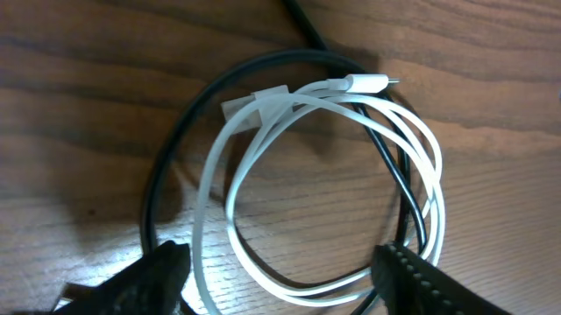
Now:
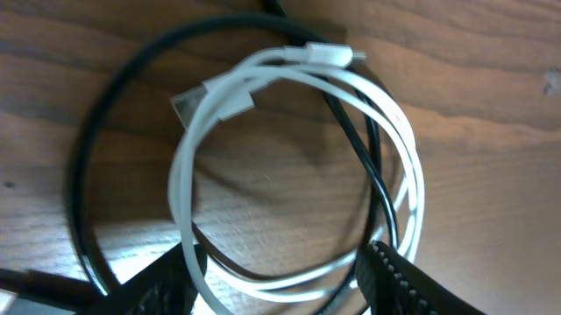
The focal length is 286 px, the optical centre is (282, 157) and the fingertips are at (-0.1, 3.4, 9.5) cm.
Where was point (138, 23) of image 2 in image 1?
[198, 63]
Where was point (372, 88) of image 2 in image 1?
[403, 113]
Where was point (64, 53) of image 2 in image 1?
[135, 94]
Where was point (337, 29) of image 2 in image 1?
[370, 56]
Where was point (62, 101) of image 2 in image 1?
[134, 136]
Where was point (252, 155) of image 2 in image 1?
[294, 174]
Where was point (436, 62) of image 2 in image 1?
[459, 78]
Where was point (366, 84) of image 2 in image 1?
[398, 109]
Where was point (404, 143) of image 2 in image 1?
[429, 159]
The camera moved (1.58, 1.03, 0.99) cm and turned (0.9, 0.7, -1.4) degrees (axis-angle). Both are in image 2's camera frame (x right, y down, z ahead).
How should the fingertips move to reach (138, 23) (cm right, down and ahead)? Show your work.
Match in image 1: (198, 63)
Lens distortion: small
Corrected for the turn = (198, 63) rotated by (-0.9, -0.7, 1.4) degrees = (197, 66)
Shift in x = 197 - 138 = 59 px
Pixels from centre = 197 - 282 = -85 px
Depth = (focal length * move right - pixels from centre * move ahead) / shift = (286 * 1.58 - (-85) * 0.99) / 59 = (451.88 - (-84.15)) / 59 = 536.03 / 59 = 9.1 cm
Right of the camera = (x - centre x) * depth / focal length = (138 - 282) * 9.1 / 286 = -4.6 cm
Down from the camera = (y - centre y) * depth / focal length = (23 - 157) * 9.1 / 286 = -4.3 cm
From the fingertips = (right, down, depth) - fingertips = (-4.6, -4.3, 9.1) - (-0.1, 3.4, 9.5) = (-4.5, -7.7, -0.4) cm
Would the fingertips close on that exact spot? no
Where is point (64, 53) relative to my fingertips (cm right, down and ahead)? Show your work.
Match in image 1: (135, 94)
Lens distortion: small
Corrected for the turn = (135, 94) rotated by (-0.9, -0.7, 1.4) degrees = (133, 95)
Shift in x = 133 - 64 = 69 px
Pixels from centre = 133 - 282 = -149 px
Depth = (focal length * move right - pixels from centre * move ahead) / shift = (286 * 1.58 - (-149) * 0.99) / 69 = (451.88 - (-147.51)) / 69 = 599.39 / 69 = 8.7 cm
Right of the camera = (x - centre x) * depth / focal length = (64 - 282) * 8.7 / 286 = -6.6 cm
Down from the camera = (y - centre y) * depth / focal length = (53 - 157) * 8.7 / 286 = -3.2 cm
From the fingertips = (right, down, depth) - fingertips = (-6.6, -3.2, 8.7) - (-0.1, 3.4, 9.5) = (-6.5, -6.6, -0.8) cm
Would the fingertips close on that exact spot? no
